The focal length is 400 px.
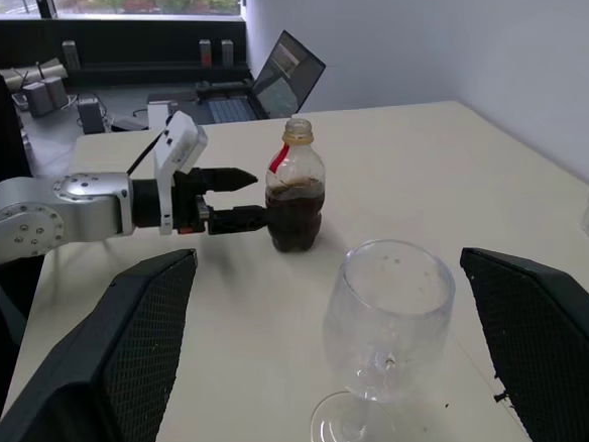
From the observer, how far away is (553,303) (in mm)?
71

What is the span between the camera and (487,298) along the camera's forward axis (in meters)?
0.092

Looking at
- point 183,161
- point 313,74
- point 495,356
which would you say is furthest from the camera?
point 313,74

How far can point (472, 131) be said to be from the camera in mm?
743

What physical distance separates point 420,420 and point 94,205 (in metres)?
0.329

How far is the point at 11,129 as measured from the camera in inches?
30.71

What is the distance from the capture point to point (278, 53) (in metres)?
1.048

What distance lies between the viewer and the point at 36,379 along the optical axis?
0.056 metres

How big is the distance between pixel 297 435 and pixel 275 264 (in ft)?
0.613

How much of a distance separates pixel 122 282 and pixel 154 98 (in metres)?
1.191

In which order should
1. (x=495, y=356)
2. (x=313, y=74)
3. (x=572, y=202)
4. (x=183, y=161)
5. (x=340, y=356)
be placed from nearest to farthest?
(x=495, y=356) → (x=340, y=356) → (x=183, y=161) → (x=572, y=202) → (x=313, y=74)

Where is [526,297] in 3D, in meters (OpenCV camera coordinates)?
(0.045, 0.015, 0.077)

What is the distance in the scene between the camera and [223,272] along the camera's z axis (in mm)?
440

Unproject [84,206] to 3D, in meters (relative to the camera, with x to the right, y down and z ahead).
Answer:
(-0.182, -0.013, 0.341)

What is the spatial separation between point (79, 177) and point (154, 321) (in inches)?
13.33

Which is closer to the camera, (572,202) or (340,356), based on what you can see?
(340,356)

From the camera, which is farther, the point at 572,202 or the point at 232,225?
the point at 572,202

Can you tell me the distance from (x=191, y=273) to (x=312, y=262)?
0.365 metres

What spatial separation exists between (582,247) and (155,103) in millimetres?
1038

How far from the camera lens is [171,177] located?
1.185ft

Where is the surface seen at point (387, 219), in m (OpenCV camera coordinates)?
(0.122, -0.002, 0.526)

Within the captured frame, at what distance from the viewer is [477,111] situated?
799mm

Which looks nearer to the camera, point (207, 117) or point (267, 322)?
point (267, 322)
